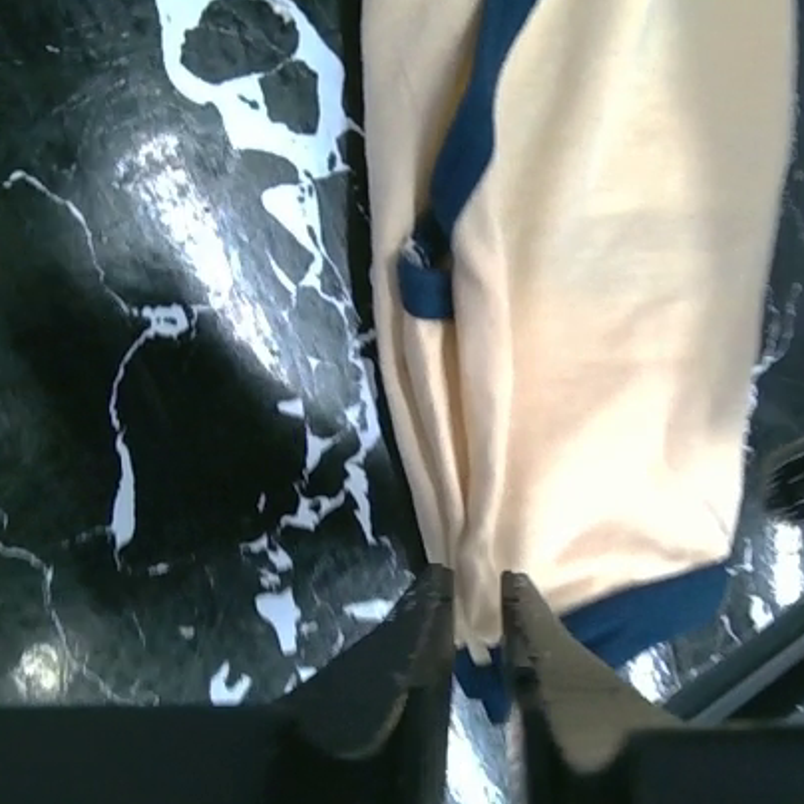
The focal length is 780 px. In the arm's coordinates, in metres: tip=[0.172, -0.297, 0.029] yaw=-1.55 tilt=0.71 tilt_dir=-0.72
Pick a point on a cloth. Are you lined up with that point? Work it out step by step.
Cloth: at (578, 156)
Going straight down, the gripper lands at: (475, 579)
Error right in the image ≈ 0.017 m
Error up in the image ≈ 0.076 m
Image right, in the arm's axes = (cos(yaw), sin(yaw)) = (cos(-1.55), sin(-1.55)) = (0.021, -1.000)
Image up, in the arm's axes = (-sin(yaw), cos(yaw)) = (1.000, 0.021)
Move = error right × image right + error up × image up = 0.017 × (0.021, -1.000) + 0.076 × (1.000, 0.021) = (0.076, -0.015) m
Goal = tip + move = (0.172, -0.297) + (0.076, -0.015) = (0.248, -0.312) m
Length of the move = √(0.076² + (-0.015)²) = 0.077 m
Lined up (within 0.02 m)? 0.077 ≥ 0.02, so no
